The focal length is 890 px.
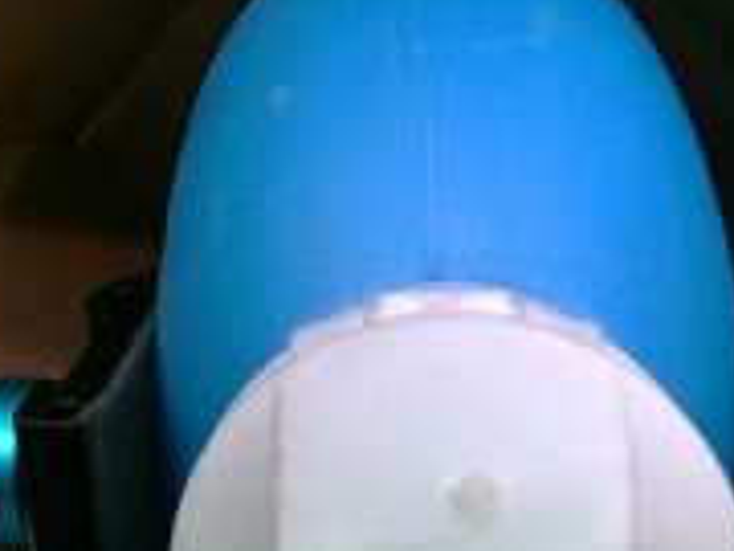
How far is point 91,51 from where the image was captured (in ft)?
0.621

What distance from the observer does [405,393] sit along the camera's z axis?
58mm

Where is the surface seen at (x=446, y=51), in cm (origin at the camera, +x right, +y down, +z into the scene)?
(0.7, -2.0, 8.0)

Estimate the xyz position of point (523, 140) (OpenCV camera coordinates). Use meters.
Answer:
(0.013, -0.011, 0.076)

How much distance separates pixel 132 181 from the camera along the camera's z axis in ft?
0.773

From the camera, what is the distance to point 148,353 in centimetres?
8.7

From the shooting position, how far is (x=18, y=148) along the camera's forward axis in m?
0.189

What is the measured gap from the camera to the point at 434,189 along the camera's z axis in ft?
0.240

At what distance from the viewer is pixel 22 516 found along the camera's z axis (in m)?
0.075

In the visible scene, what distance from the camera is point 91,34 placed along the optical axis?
0.590ft

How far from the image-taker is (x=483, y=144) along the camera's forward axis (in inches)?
2.96

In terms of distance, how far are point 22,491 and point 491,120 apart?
0.168ft

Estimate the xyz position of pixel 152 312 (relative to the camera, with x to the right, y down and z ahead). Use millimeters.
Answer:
(-22, 4, 92)

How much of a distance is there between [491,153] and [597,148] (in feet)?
0.033

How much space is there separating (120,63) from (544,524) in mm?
189
